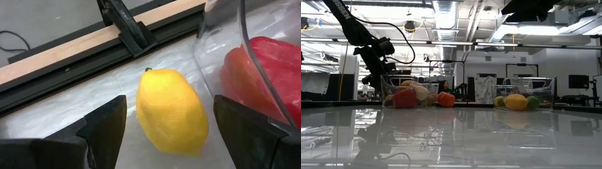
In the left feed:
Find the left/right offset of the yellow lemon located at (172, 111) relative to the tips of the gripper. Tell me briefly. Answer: Around 0.1 cm to the right.
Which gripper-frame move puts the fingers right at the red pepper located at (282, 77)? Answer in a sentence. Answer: The red pepper located at (282, 77) is 7.0 cm to the right, 1.6 cm up and 0.5 cm forward.
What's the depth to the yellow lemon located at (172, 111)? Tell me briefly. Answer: Looks like 10.9 cm.
